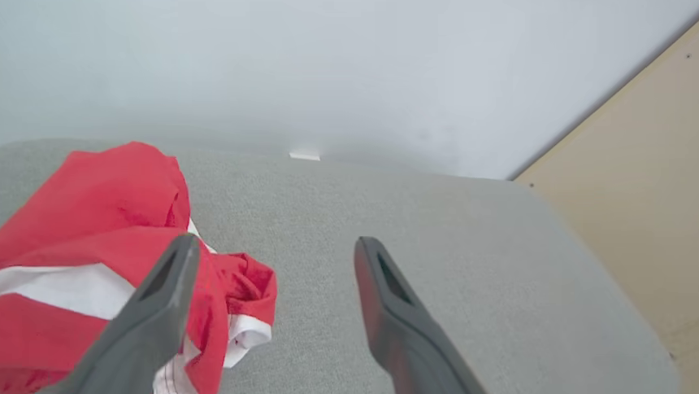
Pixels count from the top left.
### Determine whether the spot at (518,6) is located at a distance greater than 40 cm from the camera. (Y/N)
Y

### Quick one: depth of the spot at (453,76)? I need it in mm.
That's 698 mm.

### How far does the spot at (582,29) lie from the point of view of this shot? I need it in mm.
The depth is 712 mm.

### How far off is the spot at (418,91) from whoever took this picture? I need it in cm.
Roughly 69.8 cm.

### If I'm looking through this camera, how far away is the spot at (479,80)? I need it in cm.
That's 72.6 cm.

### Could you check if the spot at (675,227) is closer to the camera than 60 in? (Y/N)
Y

